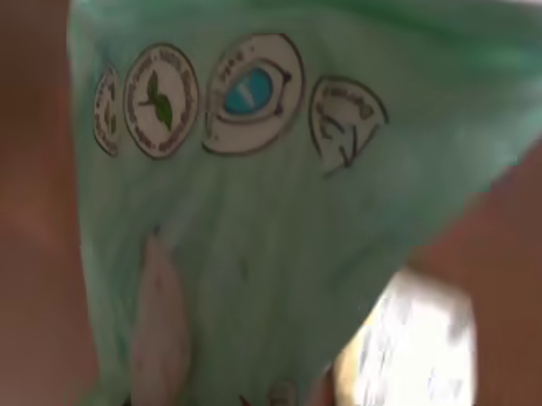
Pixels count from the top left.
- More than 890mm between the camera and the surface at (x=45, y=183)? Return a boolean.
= false
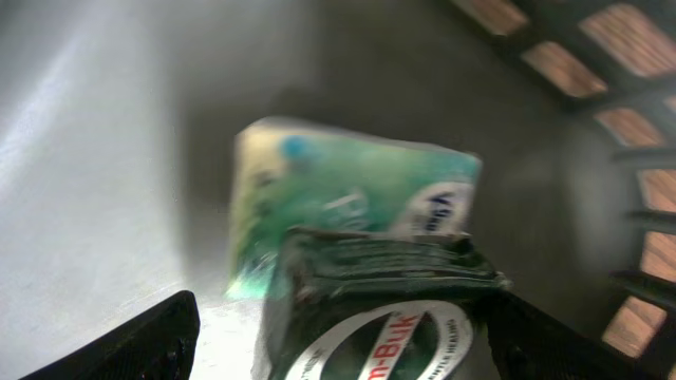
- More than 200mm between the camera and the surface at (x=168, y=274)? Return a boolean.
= false
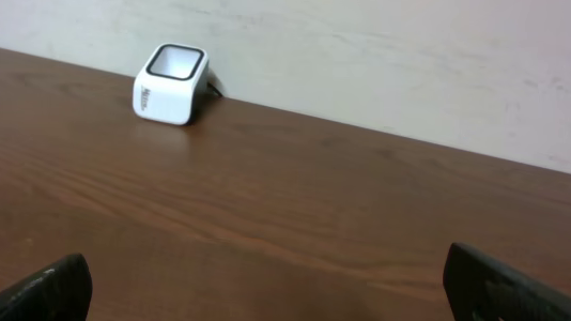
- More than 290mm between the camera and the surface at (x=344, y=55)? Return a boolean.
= true
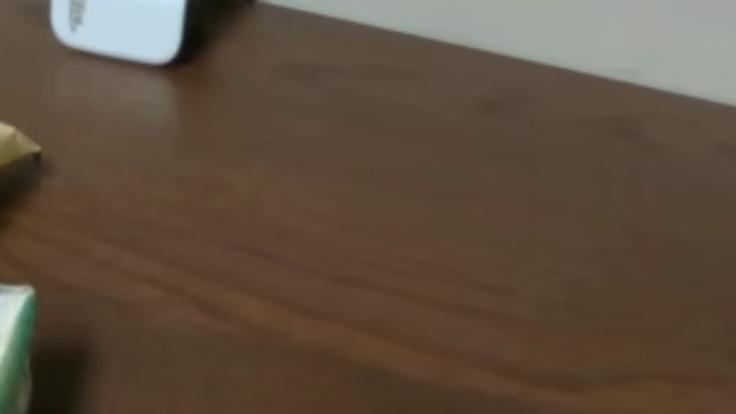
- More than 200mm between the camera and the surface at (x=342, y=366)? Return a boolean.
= true
